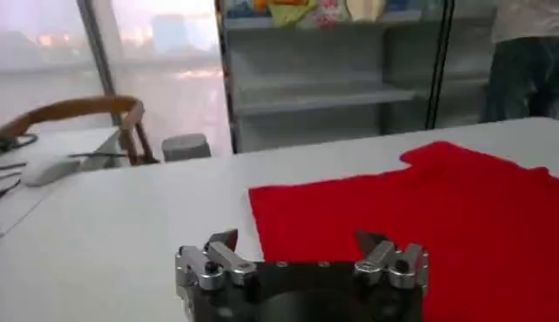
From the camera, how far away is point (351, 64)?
1685 millimetres

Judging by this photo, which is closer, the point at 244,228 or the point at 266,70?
the point at 244,228

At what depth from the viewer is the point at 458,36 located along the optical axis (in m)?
1.527

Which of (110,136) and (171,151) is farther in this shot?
(171,151)

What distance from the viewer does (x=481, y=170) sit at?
506 mm

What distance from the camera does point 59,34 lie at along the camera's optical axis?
1579 mm

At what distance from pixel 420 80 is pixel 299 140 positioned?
735mm

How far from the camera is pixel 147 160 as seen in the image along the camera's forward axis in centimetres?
153.2

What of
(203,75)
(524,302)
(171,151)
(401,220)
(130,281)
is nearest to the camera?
(524,302)

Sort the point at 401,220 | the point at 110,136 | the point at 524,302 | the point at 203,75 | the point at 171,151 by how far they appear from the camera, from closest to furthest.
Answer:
the point at 524,302 → the point at 401,220 → the point at 110,136 → the point at 171,151 → the point at 203,75

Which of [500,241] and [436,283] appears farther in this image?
[500,241]

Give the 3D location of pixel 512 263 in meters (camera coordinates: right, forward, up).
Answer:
(0.250, 0.309, -0.107)

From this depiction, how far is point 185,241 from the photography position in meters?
0.384

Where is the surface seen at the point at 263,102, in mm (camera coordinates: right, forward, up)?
(-82, 1375, 294)

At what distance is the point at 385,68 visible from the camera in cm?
168.8

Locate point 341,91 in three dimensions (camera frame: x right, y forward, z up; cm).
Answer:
(32.0, 149.9, 38.0)

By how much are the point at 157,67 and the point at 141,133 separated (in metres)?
0.496

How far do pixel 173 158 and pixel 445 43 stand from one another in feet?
4.709

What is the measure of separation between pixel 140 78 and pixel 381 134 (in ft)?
5.026

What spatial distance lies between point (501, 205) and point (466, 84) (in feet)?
4.586

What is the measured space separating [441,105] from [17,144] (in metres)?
1.797

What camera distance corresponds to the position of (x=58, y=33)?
1.576 meters

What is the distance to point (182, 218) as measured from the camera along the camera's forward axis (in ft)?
1.422
